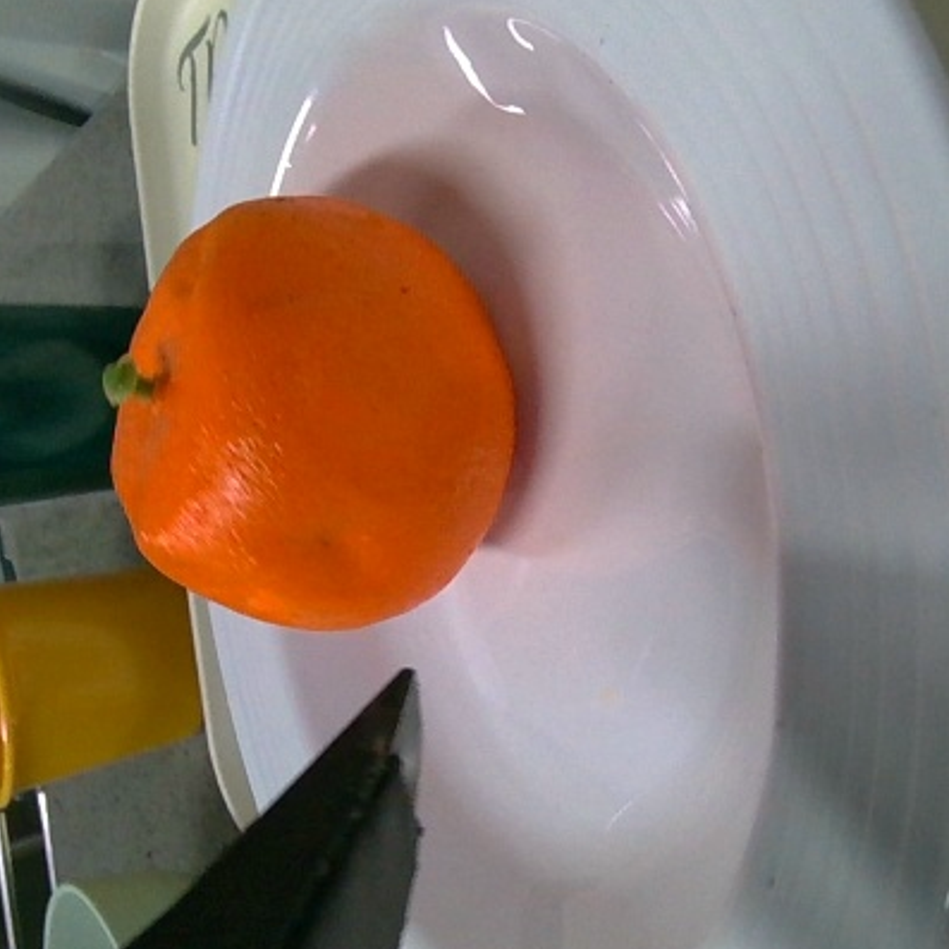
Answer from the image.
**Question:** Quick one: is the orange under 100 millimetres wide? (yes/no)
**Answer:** Yes.

